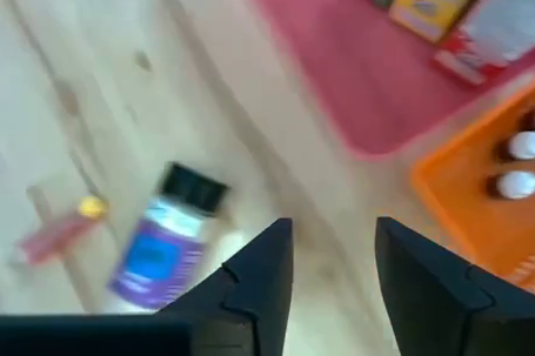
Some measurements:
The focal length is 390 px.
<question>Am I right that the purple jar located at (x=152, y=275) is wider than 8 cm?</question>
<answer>no</answer>
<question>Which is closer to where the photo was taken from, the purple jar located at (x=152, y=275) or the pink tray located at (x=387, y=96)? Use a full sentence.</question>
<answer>Between the purple jar located at (x=152, y=275) and the pink tray located at (x=387, y=96), the one more in the foreground is the purple jar.</answer>
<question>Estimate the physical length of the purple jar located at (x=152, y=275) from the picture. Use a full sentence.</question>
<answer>At full length, the purple jar located at (x=152, y=275) measures close to 90 mm.</answer>
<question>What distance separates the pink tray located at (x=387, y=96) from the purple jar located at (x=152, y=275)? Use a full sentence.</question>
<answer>As the crow flies, the pink tray located at (x=387, y=96) to the purple jar located at (x=152, y=275) is 207 mm.</answer>
